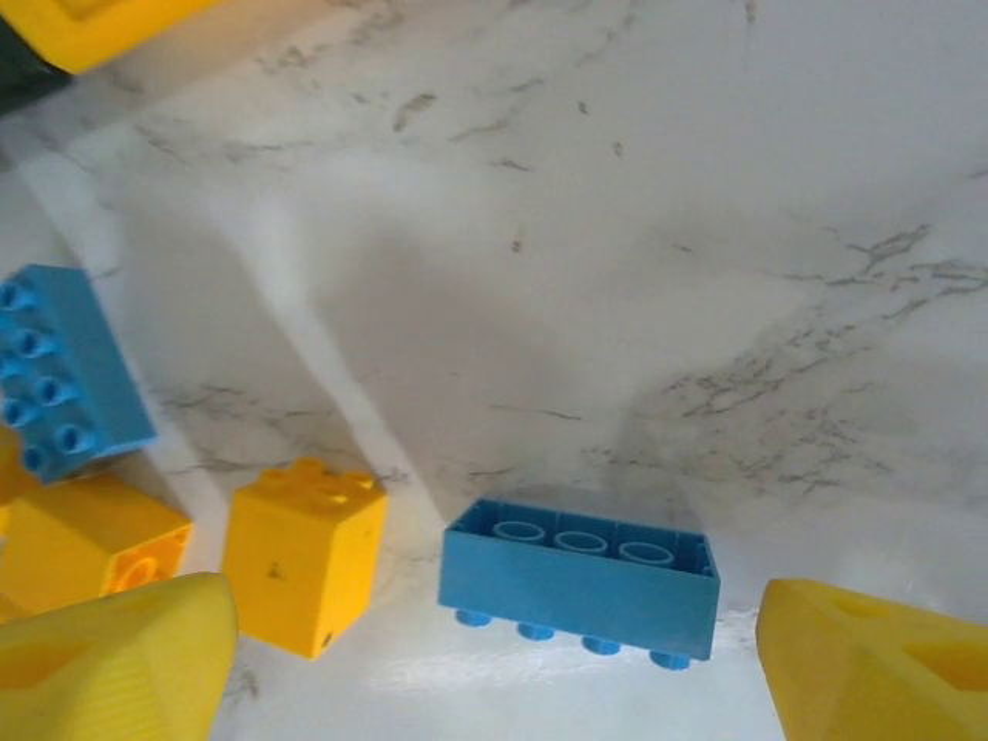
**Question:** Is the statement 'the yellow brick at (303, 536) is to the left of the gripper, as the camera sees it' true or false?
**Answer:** true

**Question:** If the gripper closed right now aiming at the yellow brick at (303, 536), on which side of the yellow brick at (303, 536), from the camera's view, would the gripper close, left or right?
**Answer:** right

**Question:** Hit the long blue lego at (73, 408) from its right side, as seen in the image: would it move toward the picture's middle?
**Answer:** no

